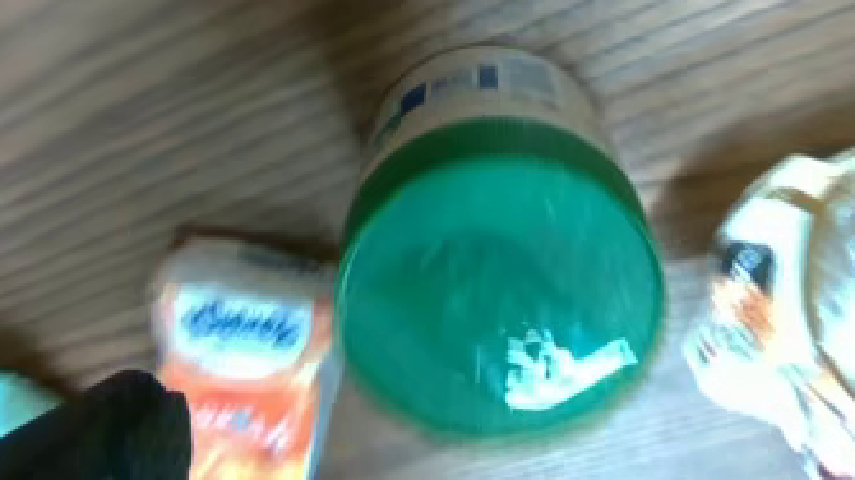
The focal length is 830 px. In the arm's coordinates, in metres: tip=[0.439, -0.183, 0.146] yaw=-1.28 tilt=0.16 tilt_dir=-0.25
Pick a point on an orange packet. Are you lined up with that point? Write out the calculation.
Orange packet: at (243, 294)
Spot straight below the gripper: (495, 210)
Offset right in the picture ≈ -0.064 m
Offset up in the picture ≈ -0.050 m
Picture right, in the arm's axes = (cos(yaw), sin(yaw)) = (cos(-1.28), sin(-1.28)) = (0.287, -0.958)
Picture up, in the arm's axes = (-sin(yaw), cos(yaw)) = (0.958, 0.287)
Move = offset right × picture right + offset up × picture up = -0.064 × (0.287, -0.958) + (-0.050) × (0.958, 0.287) = (-0.066, 0.047) m
Target = tip + move = (0.439, -0.183) + (-0.066, 0.047) = (0.373, -0.136) m
Length of the move = √((-0.066)² + 0.047²) = 0.081 m
Lined up (within 0.02 m)? 0.081 ≥ 0.02, so no
